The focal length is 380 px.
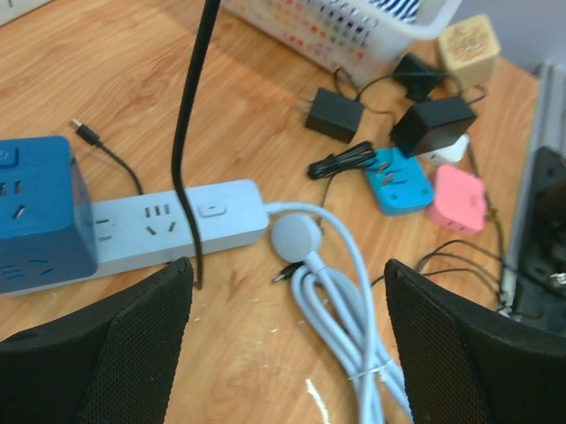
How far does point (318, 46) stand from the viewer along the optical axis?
0.394m

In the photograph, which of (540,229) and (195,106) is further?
(540,229)

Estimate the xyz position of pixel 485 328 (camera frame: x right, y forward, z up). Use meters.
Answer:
(0.042, 0.078, -0.024)

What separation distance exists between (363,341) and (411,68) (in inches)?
12.29

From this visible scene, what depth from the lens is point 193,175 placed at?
317 mm

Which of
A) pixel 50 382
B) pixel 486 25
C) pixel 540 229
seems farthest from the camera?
pixel 486 25

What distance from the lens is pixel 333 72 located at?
0.415m

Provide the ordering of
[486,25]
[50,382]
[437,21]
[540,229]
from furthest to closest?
[486,25], [540,229], [437,21], [50,382]

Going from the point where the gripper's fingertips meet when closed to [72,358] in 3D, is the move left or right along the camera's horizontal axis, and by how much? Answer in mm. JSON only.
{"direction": "left", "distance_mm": 39}

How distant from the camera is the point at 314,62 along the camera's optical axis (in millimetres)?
429

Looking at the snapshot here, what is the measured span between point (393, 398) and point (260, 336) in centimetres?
9.7

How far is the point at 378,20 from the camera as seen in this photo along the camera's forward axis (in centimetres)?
32.5

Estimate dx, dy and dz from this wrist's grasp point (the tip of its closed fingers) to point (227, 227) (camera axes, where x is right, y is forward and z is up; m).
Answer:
(-0.040, 0.118, 0.009)

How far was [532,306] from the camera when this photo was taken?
338 millimetres

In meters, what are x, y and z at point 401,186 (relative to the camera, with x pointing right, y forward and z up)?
(0.110, 0.352, 0.023)

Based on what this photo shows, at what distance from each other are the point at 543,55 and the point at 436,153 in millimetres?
367

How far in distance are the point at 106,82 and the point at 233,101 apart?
0.112m

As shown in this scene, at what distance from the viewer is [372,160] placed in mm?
354

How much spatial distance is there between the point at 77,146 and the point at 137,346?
25.5 cm

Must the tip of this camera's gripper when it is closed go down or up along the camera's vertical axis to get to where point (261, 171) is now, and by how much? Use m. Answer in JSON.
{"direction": "up", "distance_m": 0.055}

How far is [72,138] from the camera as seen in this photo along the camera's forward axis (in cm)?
30.3

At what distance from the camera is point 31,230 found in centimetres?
17.6

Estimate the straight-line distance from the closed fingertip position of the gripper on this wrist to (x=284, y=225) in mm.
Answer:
141

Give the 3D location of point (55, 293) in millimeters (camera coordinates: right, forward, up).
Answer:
(-147, 246, -53)

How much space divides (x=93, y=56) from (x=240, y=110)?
0.141 m

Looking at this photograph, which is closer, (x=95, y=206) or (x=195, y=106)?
(x=95, y=206)

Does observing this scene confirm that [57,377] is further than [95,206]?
No
